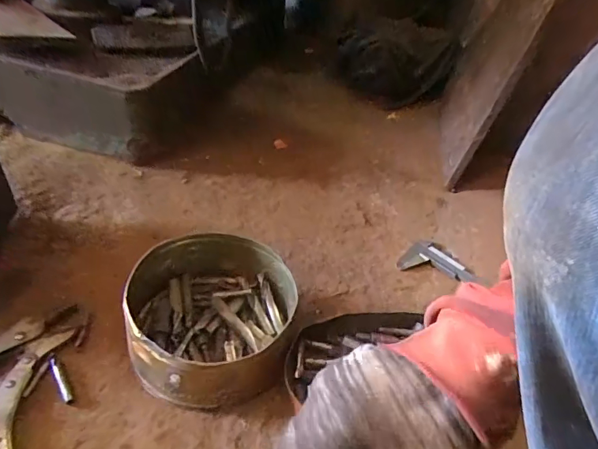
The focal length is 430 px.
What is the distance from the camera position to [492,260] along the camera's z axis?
27.67 inches

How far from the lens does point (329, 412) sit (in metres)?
0.251

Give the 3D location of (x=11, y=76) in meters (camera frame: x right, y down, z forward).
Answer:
(-0.481, -0.247, 0.725)

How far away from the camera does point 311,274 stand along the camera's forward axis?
2.113ft

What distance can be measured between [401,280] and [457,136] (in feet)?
1.482

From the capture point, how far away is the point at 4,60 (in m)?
0.698

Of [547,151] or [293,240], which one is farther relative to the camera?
[293,240]

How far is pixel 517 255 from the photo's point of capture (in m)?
0.173

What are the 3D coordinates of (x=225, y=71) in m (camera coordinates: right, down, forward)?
(-0.160, -0.331, 0.942)

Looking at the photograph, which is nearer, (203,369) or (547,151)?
(547,151)

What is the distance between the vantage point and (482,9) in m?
1.145

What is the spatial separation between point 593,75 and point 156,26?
2.721 feet

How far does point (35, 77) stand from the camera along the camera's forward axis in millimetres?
727

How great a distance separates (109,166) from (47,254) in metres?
0.215

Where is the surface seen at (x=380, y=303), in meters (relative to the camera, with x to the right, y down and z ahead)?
(0.121, 0.116, 0.640)

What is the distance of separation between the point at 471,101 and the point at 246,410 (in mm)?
782

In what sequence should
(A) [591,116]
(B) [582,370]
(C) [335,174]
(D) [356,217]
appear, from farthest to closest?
(C) [335,174] → (D) [356,217] → (B) [582,370] → (A) [591,116]

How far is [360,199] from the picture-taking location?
0.822m

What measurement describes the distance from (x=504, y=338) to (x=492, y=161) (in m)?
0.664

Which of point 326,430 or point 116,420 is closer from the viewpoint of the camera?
point 326,430

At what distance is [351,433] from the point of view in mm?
242

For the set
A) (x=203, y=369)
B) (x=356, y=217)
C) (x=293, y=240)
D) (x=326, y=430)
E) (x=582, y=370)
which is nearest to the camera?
(x=582, y=370)

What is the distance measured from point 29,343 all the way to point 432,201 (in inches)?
27.23
